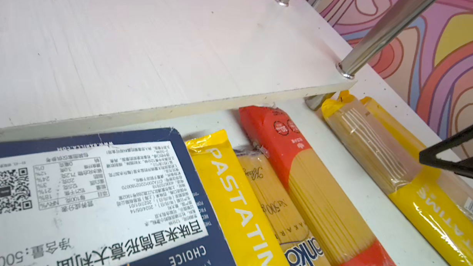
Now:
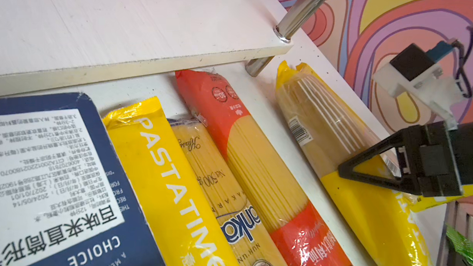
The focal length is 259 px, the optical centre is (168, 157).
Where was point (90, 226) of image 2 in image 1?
[183, 235]
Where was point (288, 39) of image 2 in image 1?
[351, 75]
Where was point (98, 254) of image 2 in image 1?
[190, 258]
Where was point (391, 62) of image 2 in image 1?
moved
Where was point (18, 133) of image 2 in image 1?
[131, 158]
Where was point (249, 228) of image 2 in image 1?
[312, 259]
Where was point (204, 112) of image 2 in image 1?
[266, 144]
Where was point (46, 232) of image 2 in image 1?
[153, 235]
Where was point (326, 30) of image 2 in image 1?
[393, 63]
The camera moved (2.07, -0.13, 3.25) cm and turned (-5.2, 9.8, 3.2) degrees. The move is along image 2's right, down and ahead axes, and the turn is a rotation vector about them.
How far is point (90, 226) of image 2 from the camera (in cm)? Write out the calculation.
Same point in image 1: (183, 235)
Lens distortion: small, but non-square pixels can throw off triangulation
Depth by eye ≈ 12.0 cm
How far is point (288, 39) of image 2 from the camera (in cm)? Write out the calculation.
Same point in image 1: (351, 75)
Lens distortion: small, but non-square pixels can throw off triangulation
Depth by eye ≈ 36.9 cm
